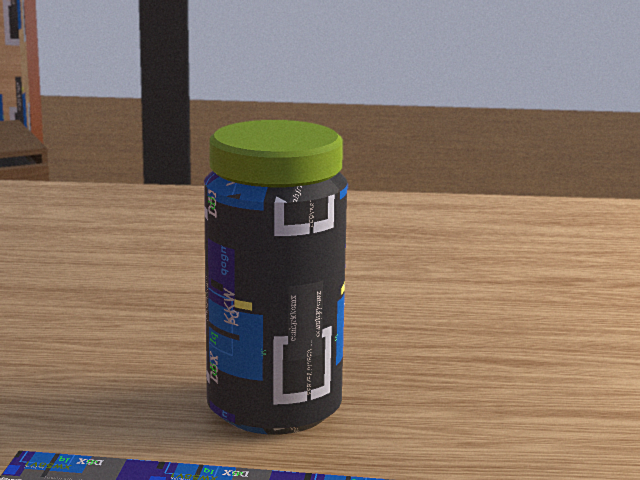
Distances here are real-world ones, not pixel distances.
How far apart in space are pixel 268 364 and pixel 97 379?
4.21 inches

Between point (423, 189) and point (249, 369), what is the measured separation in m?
3.37

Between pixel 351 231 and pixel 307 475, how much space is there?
37.8cm

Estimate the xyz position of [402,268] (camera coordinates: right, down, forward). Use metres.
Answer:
(0.048, 0.017, 0.769)

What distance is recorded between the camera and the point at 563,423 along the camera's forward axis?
1.925 ft

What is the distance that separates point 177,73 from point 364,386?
2.43m

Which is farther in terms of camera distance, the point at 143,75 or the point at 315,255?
the point at 143,75

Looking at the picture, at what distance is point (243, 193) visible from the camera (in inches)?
21.07

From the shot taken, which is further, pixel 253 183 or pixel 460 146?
pixel 460 146

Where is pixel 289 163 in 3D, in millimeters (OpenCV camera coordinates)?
(-12, -31, 529)

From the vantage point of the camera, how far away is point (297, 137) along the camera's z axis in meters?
0.55

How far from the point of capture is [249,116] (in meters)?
4.70

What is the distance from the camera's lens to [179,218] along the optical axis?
0.85 metres

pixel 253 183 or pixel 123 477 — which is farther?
pixel 253 183

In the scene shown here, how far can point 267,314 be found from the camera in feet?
1.80

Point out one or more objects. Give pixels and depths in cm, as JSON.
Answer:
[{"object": "jar", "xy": [274, 274], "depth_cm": 54.1}]

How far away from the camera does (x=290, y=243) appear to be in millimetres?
538

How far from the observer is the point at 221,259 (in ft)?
1.80
